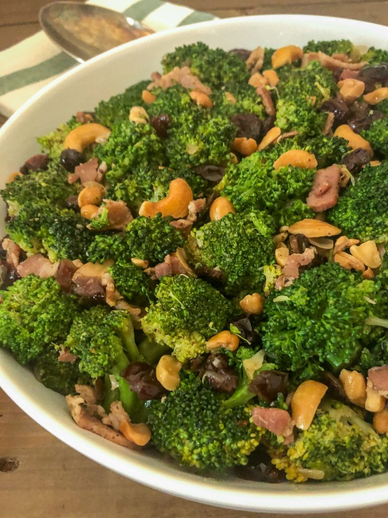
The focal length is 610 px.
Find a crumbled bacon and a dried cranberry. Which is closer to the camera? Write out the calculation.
Crumbled bacon: pixel (180, 79), depth ≈ 33.7 cm
Dried cranberry: pixel (259, 468), depth ≈ 23.2 cm
Comparison: 23.2 < 33.7
Closer: dried cranberry
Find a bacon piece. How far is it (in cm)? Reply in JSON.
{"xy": [93, 422], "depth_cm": 23.7}
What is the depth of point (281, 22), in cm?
36.7
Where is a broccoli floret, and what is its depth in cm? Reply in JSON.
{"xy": [201, 428], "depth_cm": 23.2}
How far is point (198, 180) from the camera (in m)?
0.284
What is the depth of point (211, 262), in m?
0.259
